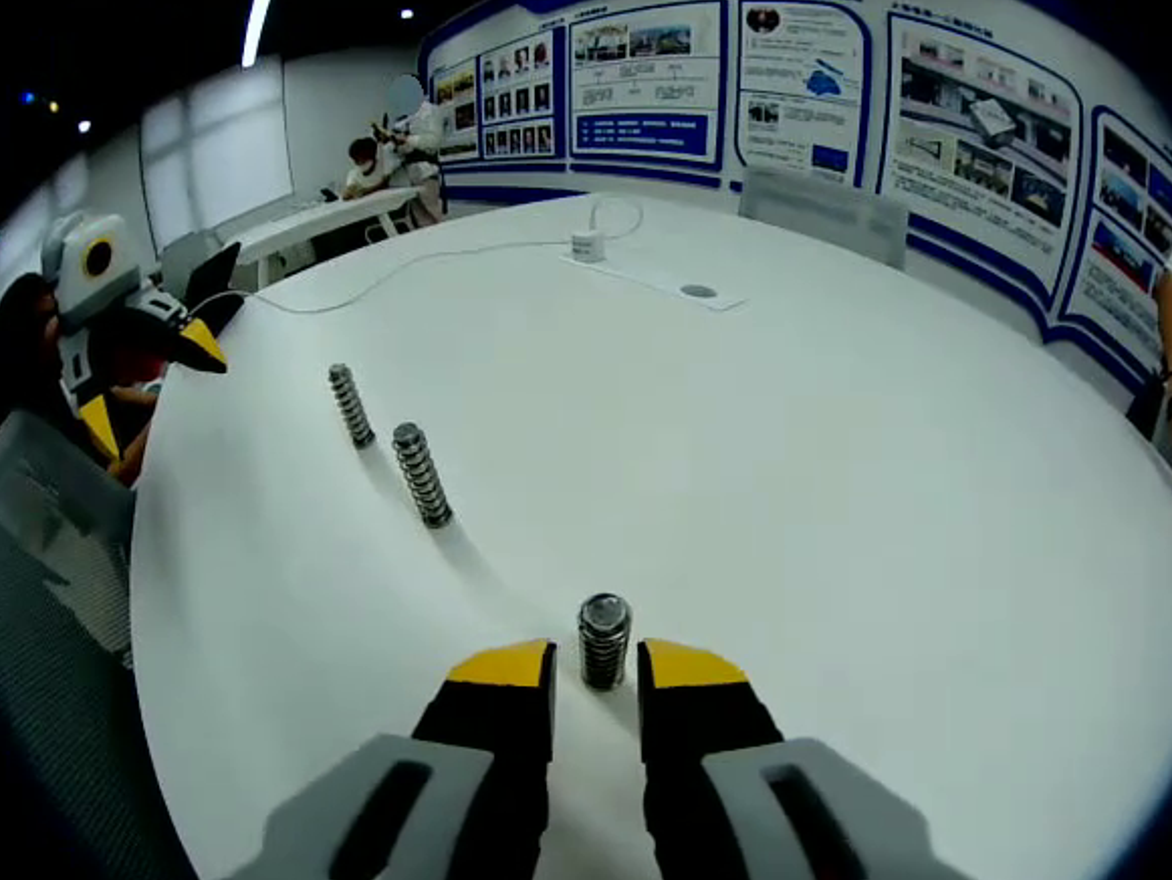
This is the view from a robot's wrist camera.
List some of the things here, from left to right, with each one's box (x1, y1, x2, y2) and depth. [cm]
white desk: [228, 188, 418, 289]; 136.6 cm
metal spring: [329, 363, 375, 448]; 22.9 cm
metal spring: [393, 422, 452, 529]; 17.0 cm
white power adapter: [571, 228, 605, 262]; 50.4 cm
metal spring: [577, 593, 631, 690]; 10.8 cm
gray mesh chair: [738, 170, 908, 270]; 75.2 cm

